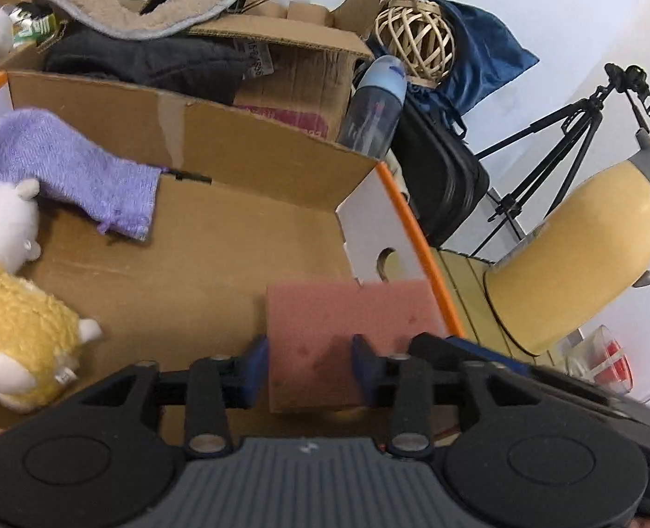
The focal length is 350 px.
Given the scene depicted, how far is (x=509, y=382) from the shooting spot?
83mm

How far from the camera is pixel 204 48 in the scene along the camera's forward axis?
232mm

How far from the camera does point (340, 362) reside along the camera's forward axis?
0.528 ft

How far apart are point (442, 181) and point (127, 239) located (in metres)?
0.312

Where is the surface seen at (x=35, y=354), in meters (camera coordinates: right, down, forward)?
(-0.109, 0.035, 0.093)

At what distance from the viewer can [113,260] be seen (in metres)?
0.183

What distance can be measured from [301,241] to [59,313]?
194 mm

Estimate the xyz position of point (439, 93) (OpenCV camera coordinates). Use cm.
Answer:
(24.1, -35.0, 62.8)

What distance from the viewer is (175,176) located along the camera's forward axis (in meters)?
0.254

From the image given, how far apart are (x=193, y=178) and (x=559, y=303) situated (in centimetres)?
38.4

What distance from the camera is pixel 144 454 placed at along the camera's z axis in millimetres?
51

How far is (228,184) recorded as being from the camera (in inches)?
10.69

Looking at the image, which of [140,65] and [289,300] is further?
[140,65]

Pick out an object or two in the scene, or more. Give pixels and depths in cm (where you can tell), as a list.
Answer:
- purple knitted cloth (66,166): 15.2 cm
- wicker ball (413,35): 56.1 cm
- yellow jug (576,254): 29.4 cm
- bottle (375,105): 41.1 cm
- glass (603,356)
- orange-edged cardboard box (429,264): 22.4 cm

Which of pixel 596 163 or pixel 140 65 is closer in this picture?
pixel 140 65

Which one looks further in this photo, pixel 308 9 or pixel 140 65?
pixel 308 9

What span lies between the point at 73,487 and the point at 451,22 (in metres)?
0.788

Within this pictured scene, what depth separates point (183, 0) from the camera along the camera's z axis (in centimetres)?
27.1
